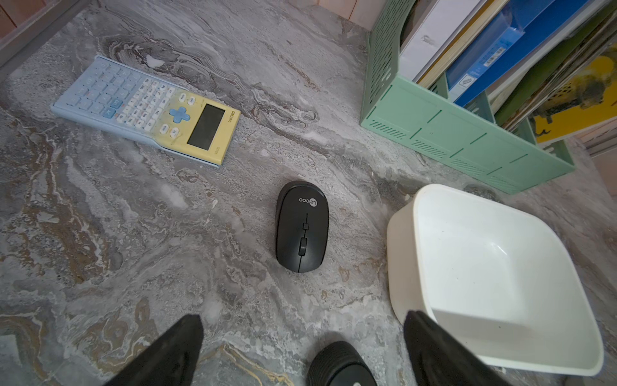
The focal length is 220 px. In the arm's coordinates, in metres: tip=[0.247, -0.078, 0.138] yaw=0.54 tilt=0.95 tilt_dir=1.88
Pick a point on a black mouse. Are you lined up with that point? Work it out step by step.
Black mouse: at (303, 215)
Where the gripper would land if it went straight down: (262, 313)
Gap right in the picture ≈ 0.031 m
Gap up in the picture ≈ 0.086 m
Picture right, in the arm's axes = (cos(yaw), sin(yaw)) = (cos(0.54), sin(0.54)) = (0.858, 0.514)
Picture up, in the arm's axes = (-sin(yaw), cos(yaw)) = (-0.514, 0.858)
Move = gap right × picture right + gap up × picture up = 0.031 × (0.858, 0.514) + 0.086 × (-0.514, 0.858) = (-0.018, 0.090) m
New position = tip + move = (0.247, -0.078) + (-0.018, 0.090) = (0.229, 0.012) m
Distance to move = √((-0.018)² + 0.090²) = 0.092 m
Lined up (within 0.02 m)? 0.092 ≥ 0.02, so no
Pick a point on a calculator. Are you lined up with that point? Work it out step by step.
Calculator: at (116, 99)
Where the gripper would land if it went straight down: (262, 313)
Gap right in the picture ≈ -0.168 m
Gap up in the picture ≈ 0.188 m
Picture right, in the arm's axes = (cos(yaw), sin(yaw)) = (cos(0.54), sin(0.54)) = (0.858, 0.514)
Picture up, in the arm's axes = (-sin(yaw), cos(yaw)) = (-0.514, 0.858)
Move = gap right × picture right + gap up × picture up = -0.168 × (0.858, 0.514) + 0.188 × (-0.514, 0.858) = (-0.241, 0.075) m
New position = tip + move = (0.247, -0.078) + (-0.241, 0.075) = (0.006, -0.003) m
Distance to move = √((-0.241)² + 0.075²) = 0.252 m
Lined up (within 0.02 m)? 0.252 ≥ 0.02, so no
